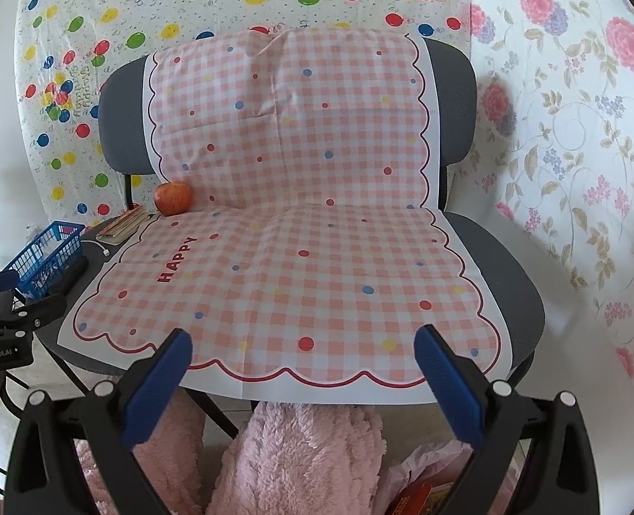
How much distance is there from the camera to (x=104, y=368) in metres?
0.24

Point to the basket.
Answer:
(50,258)

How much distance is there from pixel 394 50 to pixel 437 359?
533mm

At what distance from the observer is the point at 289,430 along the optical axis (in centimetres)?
24.0

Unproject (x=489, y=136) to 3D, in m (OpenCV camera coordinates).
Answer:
(0.477, -0.327, 0.599)

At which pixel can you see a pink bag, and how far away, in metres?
(429, 460), 0.307 metres

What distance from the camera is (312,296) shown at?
0.32 metres

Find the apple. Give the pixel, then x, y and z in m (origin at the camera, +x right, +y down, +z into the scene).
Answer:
[173, 198], at (-0.280, -0.115, 0.482)

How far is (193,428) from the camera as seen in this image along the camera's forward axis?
0.29 metres

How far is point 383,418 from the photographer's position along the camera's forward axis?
0.61 metres

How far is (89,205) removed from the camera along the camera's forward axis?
63.5 centimetres

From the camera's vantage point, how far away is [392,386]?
0.24 metres

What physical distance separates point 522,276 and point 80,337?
621mm

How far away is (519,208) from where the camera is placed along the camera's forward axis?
54.6 centimetres

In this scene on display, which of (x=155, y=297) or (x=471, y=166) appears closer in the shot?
(x=155, y=297)

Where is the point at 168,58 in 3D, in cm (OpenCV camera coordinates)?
(-29.5, -40.7, 39.2)

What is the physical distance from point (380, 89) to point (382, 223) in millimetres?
247

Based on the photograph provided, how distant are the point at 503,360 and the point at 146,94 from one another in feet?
2.42

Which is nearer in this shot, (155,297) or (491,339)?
(491,339)

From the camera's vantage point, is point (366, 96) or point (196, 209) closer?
point (366, 96)

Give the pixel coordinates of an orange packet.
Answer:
[411, 500]
